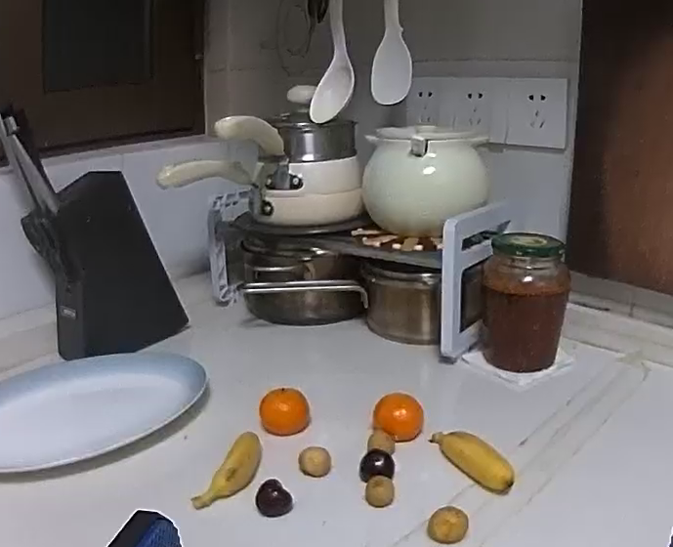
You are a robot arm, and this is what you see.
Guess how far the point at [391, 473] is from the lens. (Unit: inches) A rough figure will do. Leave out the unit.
18

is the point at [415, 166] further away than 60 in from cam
No.

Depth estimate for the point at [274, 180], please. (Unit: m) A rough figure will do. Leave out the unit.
0.79

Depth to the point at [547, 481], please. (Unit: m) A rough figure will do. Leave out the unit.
0.45

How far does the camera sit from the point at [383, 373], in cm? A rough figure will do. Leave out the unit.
67

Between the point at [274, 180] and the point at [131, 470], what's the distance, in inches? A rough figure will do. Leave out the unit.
17

